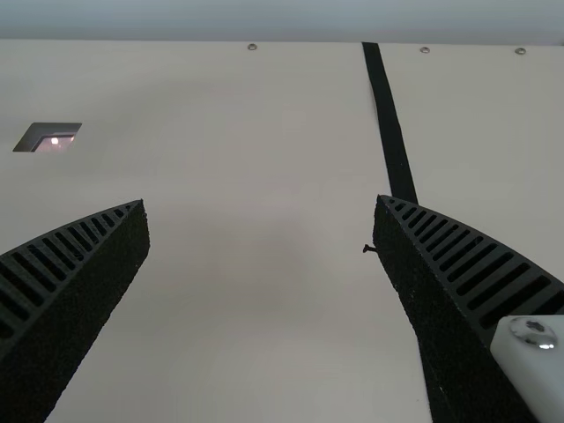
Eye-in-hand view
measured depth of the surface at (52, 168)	0.36 metres.
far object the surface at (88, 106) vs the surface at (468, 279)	The surface at (88, 106).
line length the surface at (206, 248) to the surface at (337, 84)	0.29 metres.
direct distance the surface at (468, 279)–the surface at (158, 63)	0.51 metres.
